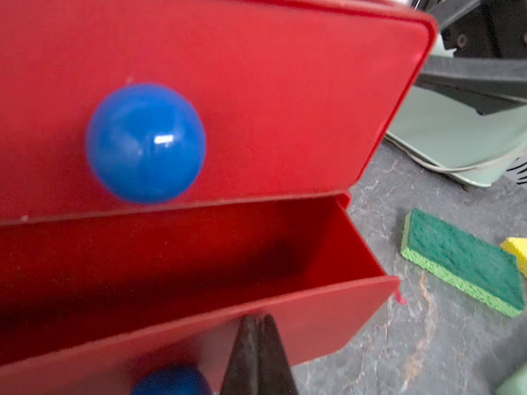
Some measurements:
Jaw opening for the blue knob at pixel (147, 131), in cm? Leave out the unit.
2.8
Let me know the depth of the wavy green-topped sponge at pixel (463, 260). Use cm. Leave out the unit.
29.9
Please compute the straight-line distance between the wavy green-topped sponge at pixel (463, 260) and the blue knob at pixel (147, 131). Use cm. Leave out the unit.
35.2
